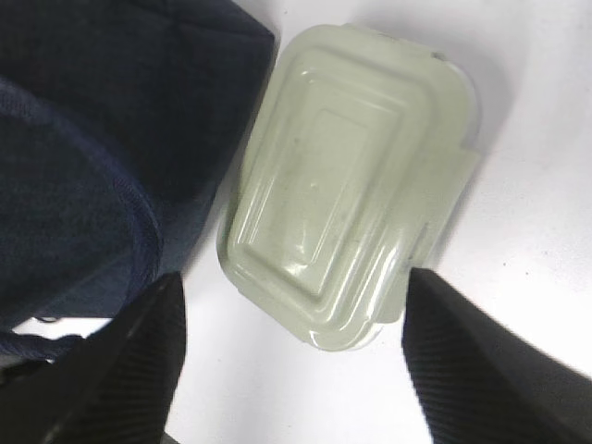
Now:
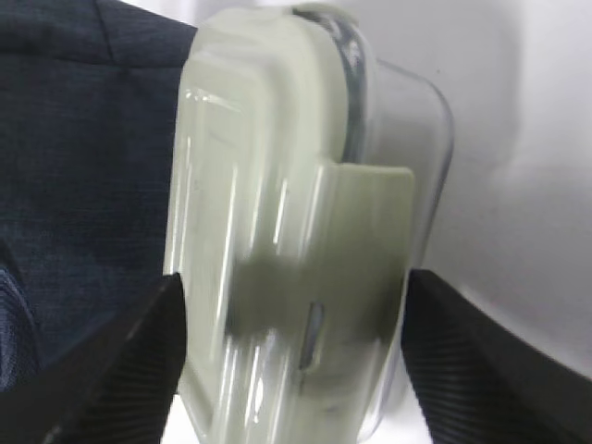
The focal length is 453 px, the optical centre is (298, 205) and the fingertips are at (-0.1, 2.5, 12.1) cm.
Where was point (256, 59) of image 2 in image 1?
[414, 79]
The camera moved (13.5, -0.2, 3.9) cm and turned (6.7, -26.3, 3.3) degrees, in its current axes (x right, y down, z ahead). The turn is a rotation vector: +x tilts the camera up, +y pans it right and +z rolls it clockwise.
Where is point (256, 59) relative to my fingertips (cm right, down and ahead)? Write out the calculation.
Same point in image 1: (414, 79)
Lens distortion: small
Corrected for the turn = (414, 79) rotated by (-6.7, 26.3, -3.3) degrees = (669, 95)
Disparity in x = 669 - 256 = 413 px
Pixels from centre = 669 - 298 = 371 px
Depth = (focal length × move right - pixels from centre × move ahead) / disparity = (453 × 13.5 - 371 × 3.9) / 413 = (6115.5 - 1446.9) / 413 = 4668.6 / 413 = 11.3 cm
Right of the camera = (x - centre x) × depth / focal length = (256 - 298) × 11.3 / 453 = -1.0 cm
Down from the camera = (y - centre y) × depth / focal length = (59 - 205) × 11.3 / 453 = -3.6 cm
From the fingertips = (right, down, depth) - fingertips = (-1.0, -3.6, 11.3) - (-0.1, 2.5, 12.1) = (-0.9, -6.1, -0.8) cm
Between the fingers? no
